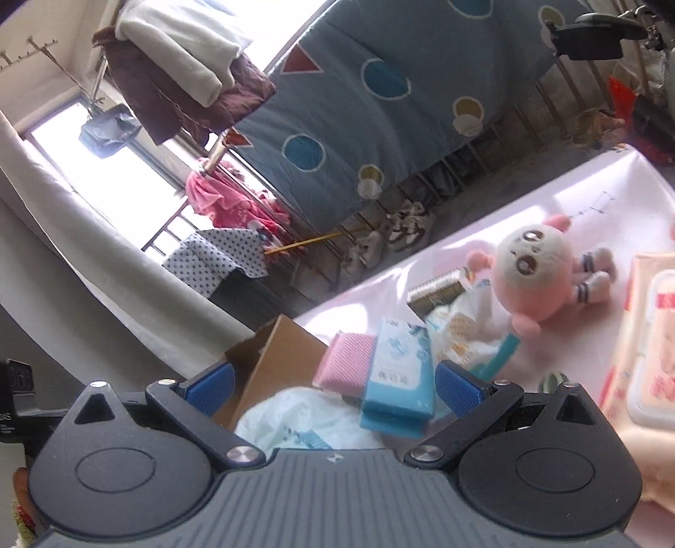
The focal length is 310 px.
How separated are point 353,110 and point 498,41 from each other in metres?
0.699

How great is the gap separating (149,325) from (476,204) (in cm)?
135.5

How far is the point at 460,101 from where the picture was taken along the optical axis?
1035 mm

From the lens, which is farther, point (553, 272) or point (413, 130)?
point (413, 130)

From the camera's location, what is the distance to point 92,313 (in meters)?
0.807

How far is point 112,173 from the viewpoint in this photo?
1622 millimetres

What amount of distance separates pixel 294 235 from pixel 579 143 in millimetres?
1667

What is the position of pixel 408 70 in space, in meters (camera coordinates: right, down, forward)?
(0.288, -0.849, 1.007)

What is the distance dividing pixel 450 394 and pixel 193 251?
128.7cm

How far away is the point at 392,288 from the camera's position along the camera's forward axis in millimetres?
526

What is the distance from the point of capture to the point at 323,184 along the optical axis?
1.563 m

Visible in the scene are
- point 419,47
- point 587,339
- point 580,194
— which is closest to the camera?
point 587,339

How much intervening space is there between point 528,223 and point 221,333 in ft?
3.244

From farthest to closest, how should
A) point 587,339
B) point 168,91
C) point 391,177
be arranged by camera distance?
1. point 391,177
2. point 168,91
3. point 587,339

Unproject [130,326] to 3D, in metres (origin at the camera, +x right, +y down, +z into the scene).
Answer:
(-0.605, 0.121, 0.785)

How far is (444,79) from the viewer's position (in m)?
0.991

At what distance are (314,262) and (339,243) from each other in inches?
7.69

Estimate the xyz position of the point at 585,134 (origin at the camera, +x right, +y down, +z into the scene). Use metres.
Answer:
(0.866, -0.520, 0.730)

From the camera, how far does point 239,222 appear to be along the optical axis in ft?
5.954

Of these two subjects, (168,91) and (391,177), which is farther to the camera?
(391,177)

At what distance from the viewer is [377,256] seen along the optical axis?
159.2 cm

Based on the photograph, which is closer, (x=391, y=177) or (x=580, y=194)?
(x=580, y=194)

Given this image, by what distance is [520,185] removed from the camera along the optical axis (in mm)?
1069
